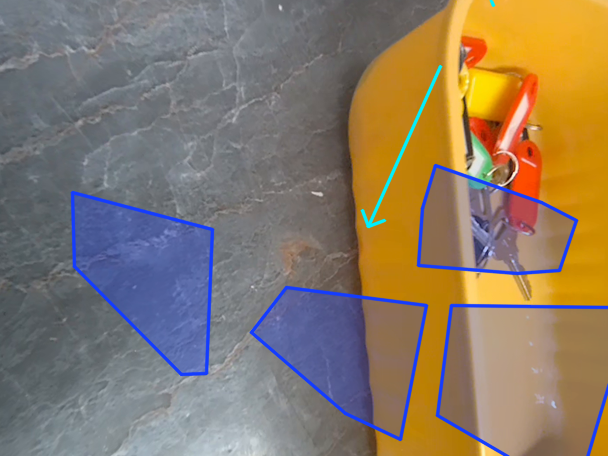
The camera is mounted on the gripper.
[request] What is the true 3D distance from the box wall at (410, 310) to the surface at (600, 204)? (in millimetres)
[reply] about 154 mm
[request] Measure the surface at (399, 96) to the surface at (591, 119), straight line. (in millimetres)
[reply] about 146 mm
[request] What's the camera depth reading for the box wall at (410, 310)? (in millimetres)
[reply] about 170 mm
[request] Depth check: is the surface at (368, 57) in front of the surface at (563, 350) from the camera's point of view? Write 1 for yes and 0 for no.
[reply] 1
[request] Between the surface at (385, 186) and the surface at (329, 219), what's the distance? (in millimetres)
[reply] about 30 mm
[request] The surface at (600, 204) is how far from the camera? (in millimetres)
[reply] about 258 mm
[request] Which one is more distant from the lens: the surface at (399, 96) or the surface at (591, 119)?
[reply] the surface at (591, 119)
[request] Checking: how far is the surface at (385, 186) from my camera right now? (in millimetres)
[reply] about 179 mm
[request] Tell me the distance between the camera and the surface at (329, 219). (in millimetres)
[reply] about 198 mm
